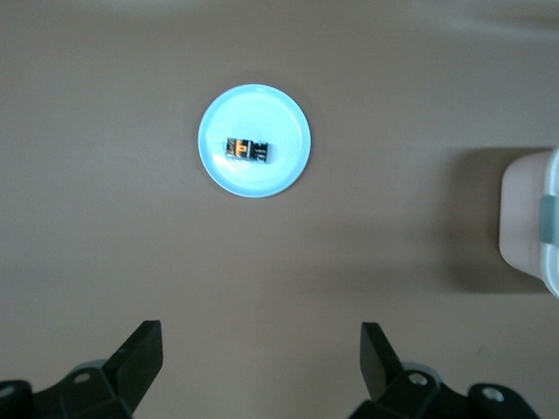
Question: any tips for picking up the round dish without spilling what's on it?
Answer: grip it gently by the rim and keep it level so the small item doesn't slide off.

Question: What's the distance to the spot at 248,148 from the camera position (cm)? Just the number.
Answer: 54.3

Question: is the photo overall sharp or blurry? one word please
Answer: sharp

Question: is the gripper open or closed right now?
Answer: it's wide open

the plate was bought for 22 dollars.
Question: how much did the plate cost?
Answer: the plate cost 22 dollars.

